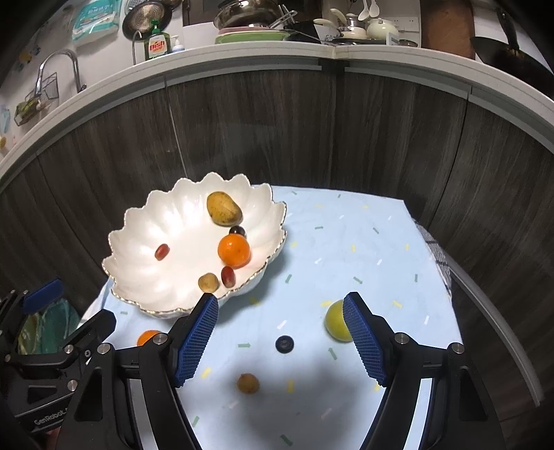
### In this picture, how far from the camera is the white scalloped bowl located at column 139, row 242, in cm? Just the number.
31.1

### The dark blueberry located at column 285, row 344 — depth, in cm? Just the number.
21.5

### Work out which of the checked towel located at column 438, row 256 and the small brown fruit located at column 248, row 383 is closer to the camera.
small brown fruit

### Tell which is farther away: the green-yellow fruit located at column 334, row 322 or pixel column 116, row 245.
pixel column 116, row 245

